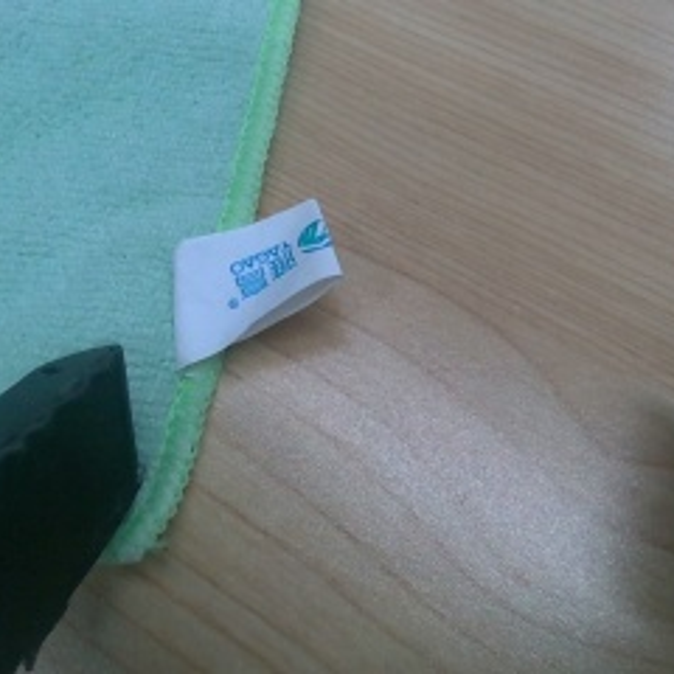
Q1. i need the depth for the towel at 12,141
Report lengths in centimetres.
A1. From where the picture was taken, the towel at 12,141 is about 12.9 cm away.

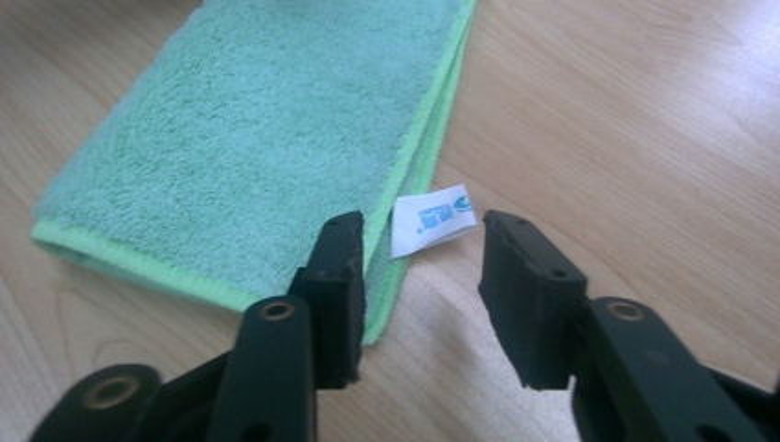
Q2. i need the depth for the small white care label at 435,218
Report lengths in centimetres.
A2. From where the picture was taken, the small white care label at 435,218 is about 15.0 cm away.

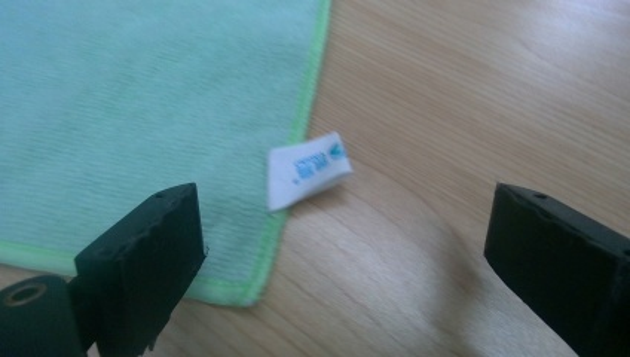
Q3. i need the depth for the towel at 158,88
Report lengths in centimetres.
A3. From where the picture was taken, the towel at 158,88 is about 14.3 cm away.

